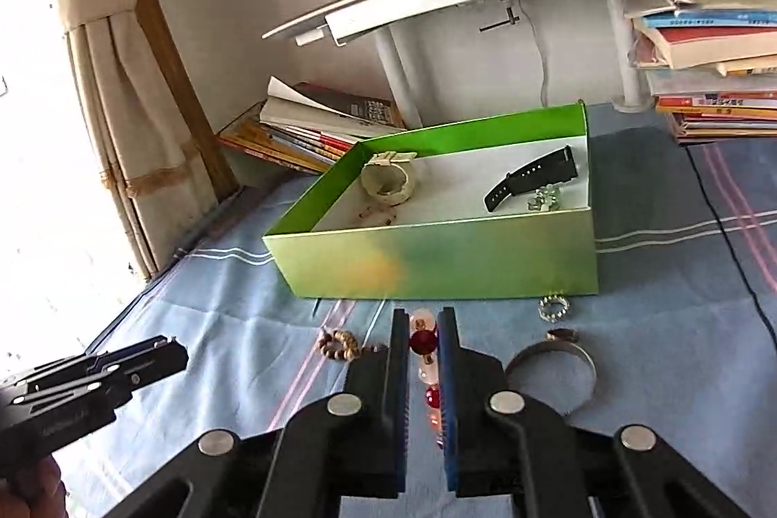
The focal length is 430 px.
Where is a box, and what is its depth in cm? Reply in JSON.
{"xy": [510, 252], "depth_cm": 27.9}
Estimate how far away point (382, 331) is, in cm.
31.9
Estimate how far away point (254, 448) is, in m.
0.071
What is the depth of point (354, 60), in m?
0.696
